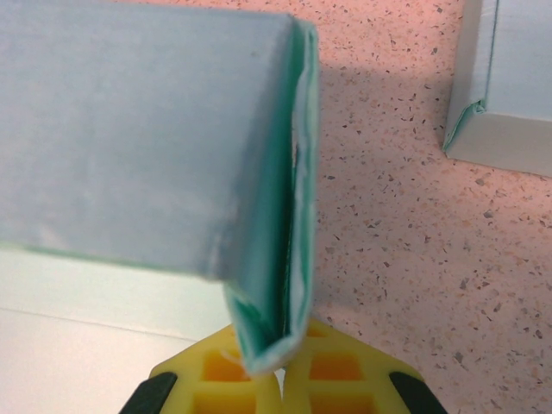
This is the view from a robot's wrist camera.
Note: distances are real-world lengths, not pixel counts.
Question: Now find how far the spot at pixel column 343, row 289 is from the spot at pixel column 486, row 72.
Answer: 4.4 inches

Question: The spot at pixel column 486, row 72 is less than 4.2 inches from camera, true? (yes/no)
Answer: No

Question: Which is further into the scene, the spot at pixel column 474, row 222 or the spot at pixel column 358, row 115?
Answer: The spot at pixel column 358, row 115

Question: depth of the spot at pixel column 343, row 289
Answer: 6.3 inches

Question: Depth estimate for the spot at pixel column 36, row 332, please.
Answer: 5.5 inches

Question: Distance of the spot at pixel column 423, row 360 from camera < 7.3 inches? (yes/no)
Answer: Yes

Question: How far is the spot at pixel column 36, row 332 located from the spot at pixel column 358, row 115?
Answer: 7.3 inches

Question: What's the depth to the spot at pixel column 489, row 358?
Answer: 5.6 inches

